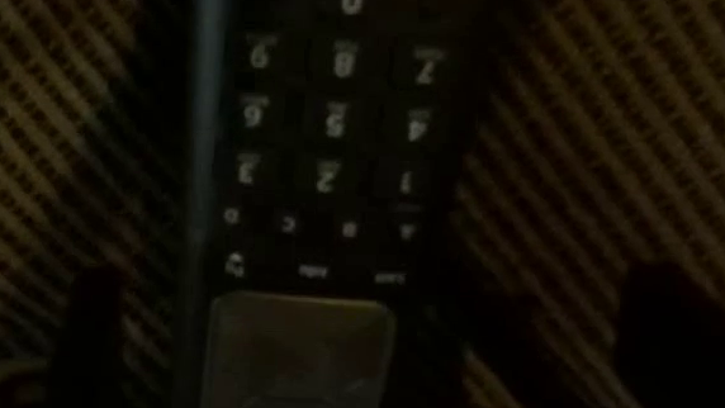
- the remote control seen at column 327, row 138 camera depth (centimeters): 16
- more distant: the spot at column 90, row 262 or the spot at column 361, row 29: spot at column 90, row 262
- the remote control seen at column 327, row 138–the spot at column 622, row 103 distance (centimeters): 6
